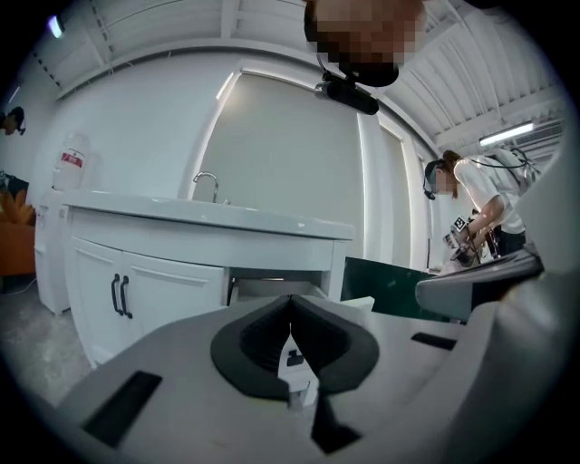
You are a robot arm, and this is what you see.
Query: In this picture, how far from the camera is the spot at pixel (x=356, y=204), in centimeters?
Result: The camera is 125.2 centimeters from the spot at pixel (x=356, y=204).
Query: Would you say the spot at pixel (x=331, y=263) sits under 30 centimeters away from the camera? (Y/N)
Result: N
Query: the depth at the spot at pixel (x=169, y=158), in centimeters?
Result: Estimated at 64.6 centimeters.
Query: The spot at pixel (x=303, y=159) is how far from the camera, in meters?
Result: Looks like 1.108 meters.
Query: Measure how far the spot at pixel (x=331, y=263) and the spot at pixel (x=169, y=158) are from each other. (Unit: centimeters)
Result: Roughly 107.9 centimeters in a straight line.
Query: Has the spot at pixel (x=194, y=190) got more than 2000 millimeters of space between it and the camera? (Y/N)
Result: N
